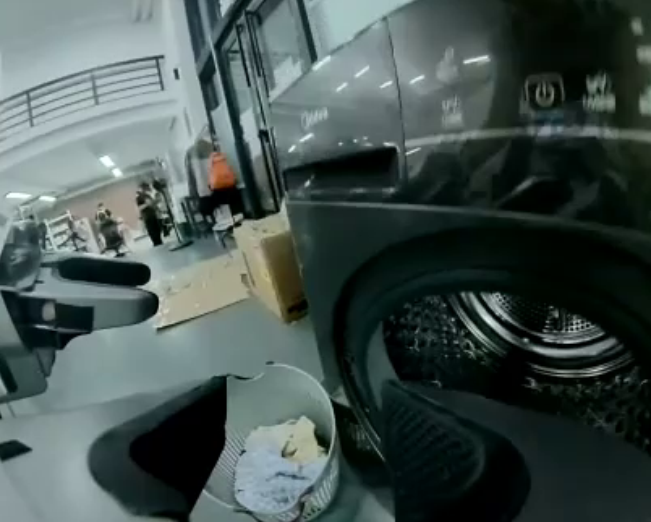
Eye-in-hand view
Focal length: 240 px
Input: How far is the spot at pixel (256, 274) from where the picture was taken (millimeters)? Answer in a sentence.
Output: The spot at pixel (256, 274) lies at roughly 1346 millimeters from the camera.
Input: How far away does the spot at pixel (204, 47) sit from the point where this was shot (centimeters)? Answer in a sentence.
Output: Measured from the camera, the spot at pixel (204, 47) is 262.4 centimeters away.
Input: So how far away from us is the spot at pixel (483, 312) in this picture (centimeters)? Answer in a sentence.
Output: From the viewpoint of this photo, the spot at pixel (483, 312) is 62.7 centimeters away.
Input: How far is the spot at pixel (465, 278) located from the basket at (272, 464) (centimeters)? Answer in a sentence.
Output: Between the spot at pixel (465, 278) and the basket at (272, 464), the distance is 61.0 centimeters.
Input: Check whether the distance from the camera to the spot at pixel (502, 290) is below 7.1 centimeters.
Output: No.
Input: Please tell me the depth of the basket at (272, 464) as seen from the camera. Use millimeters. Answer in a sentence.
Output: From the lens, the basket at (272, 464) is about 479 millimeters away.
